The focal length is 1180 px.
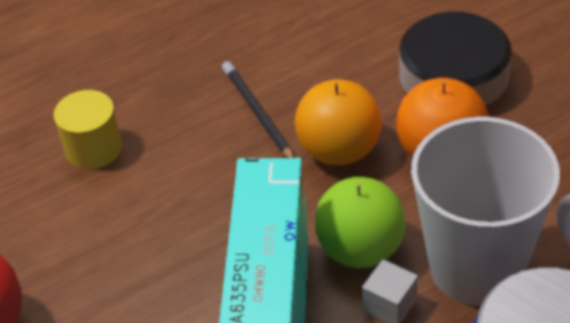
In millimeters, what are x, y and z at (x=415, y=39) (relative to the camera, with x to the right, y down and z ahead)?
(99, -93, 898)

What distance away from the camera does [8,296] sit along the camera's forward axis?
0.743 meters

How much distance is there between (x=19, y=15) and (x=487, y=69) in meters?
0.401

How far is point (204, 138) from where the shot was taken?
89.1 centimetres

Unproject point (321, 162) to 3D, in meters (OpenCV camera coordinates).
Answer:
(0.027, 0.001, 0.866)

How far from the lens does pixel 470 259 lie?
28.50 inches

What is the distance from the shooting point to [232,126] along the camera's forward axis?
0.898 meters

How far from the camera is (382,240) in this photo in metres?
0.764

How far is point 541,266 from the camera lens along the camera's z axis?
2.587 feet

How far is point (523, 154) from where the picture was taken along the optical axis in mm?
749

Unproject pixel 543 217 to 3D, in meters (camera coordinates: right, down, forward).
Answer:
(0.157, 0.034, 0.714)

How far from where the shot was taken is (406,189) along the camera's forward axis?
2.765ft

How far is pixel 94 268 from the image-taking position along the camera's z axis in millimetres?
814
